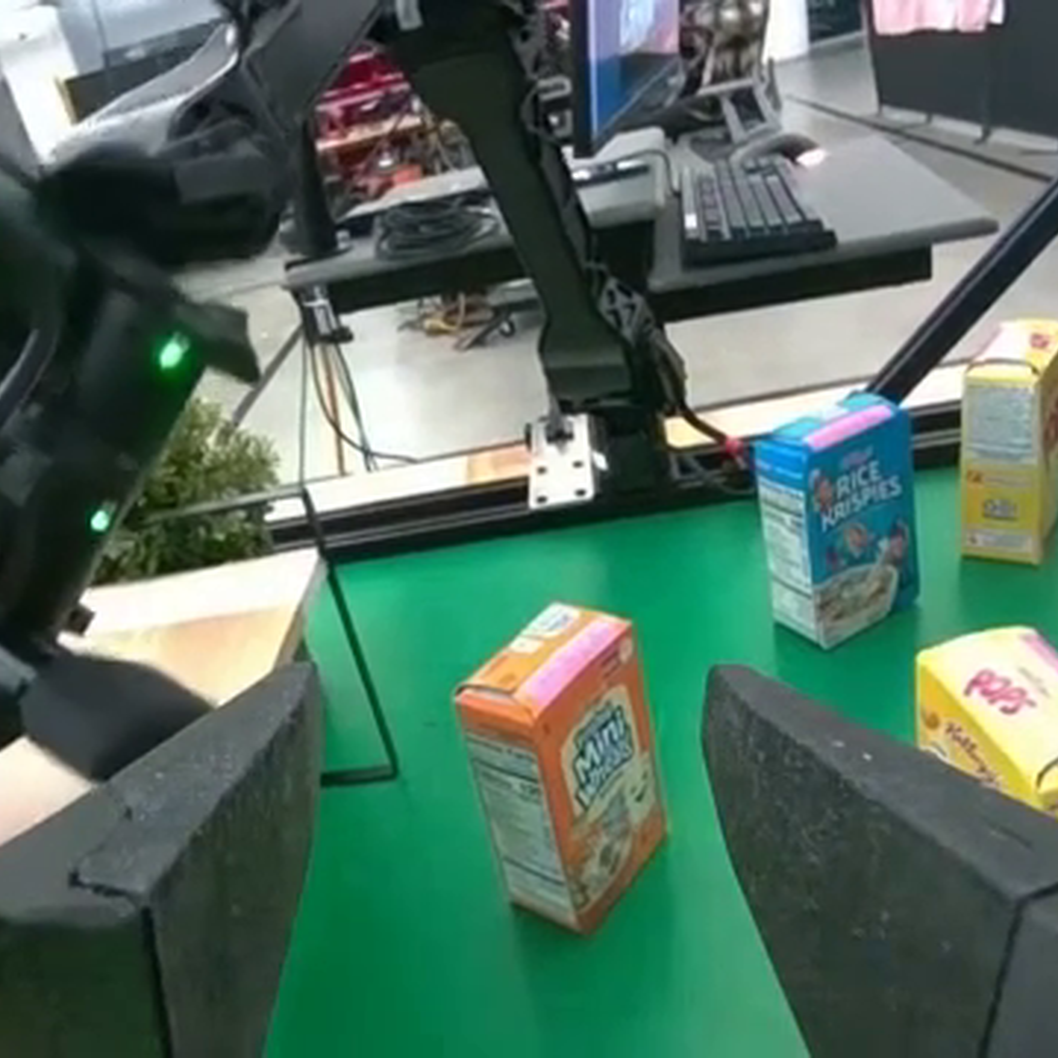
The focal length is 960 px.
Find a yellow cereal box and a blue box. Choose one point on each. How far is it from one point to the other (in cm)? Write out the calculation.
Yellow cereal box: at (1018, 383), depth ≈ 50.7 cm
Blue box: at (836, 471), depth ≈ 49.2 cm
Offset across the image ≈ 11.6 cm
Depth offset = 50.7 − 49.2 = 1.5 cm
Total distance = √(offset across the image² + depth offset²) = √(11.6² + 1.5²) = 11.7 cm
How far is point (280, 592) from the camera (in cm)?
43.8
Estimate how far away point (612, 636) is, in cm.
38.8
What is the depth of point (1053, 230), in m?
0.603
